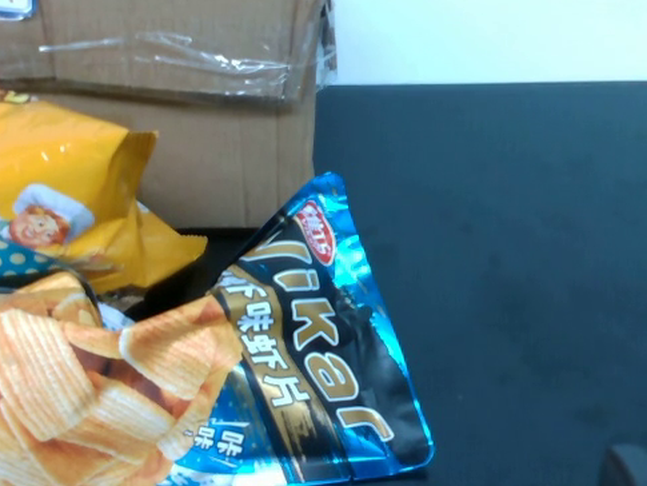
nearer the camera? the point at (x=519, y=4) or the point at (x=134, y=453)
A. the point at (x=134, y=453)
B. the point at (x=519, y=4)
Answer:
A.
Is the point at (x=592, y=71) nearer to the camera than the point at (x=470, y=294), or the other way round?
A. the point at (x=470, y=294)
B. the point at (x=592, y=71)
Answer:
A.
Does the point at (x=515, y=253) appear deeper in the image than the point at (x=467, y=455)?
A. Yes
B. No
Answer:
A.
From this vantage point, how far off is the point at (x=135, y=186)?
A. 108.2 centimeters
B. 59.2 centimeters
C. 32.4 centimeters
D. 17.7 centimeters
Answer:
C.
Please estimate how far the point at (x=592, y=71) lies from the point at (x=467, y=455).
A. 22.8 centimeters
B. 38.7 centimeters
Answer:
B.
